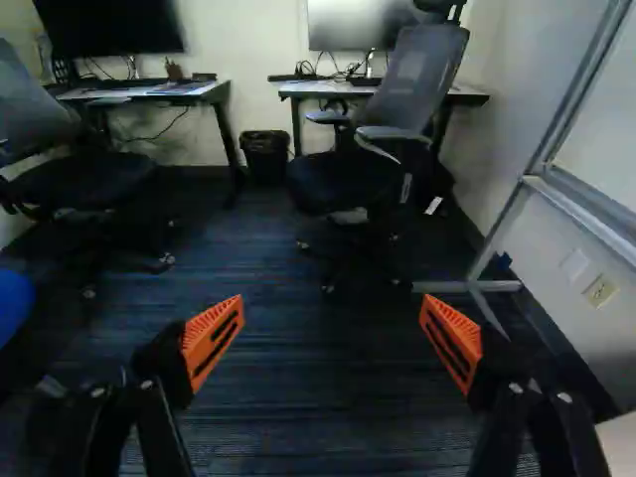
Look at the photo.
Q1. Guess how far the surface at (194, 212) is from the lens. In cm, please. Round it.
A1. I'd estimate 175 cm.

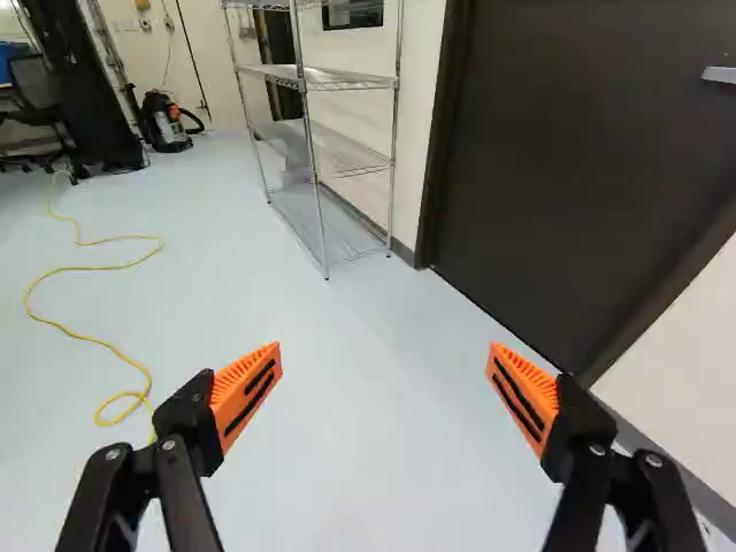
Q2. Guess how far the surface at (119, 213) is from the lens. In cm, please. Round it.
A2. I'd estimate 204 cm.

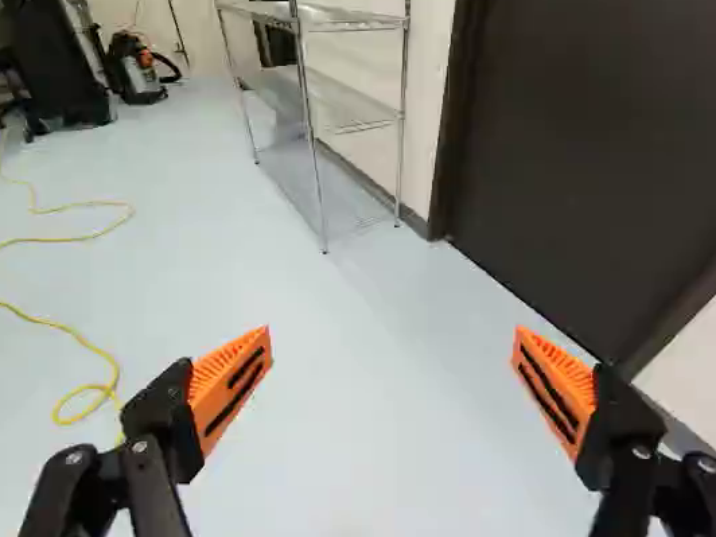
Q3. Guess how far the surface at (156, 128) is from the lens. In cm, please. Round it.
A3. I'd estimate 283 cm.

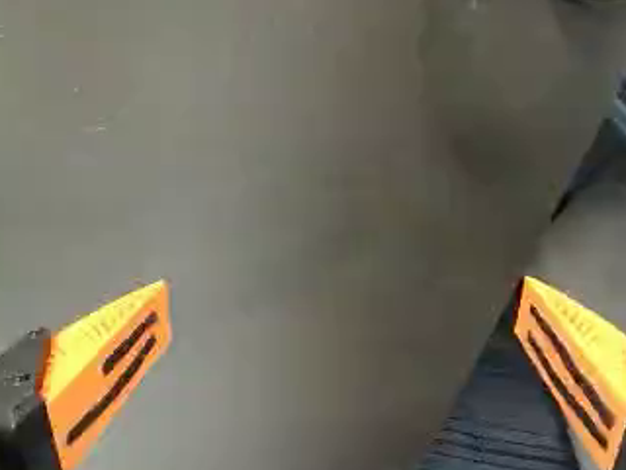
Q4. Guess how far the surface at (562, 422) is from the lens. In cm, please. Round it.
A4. I'd estimate 113 cm.

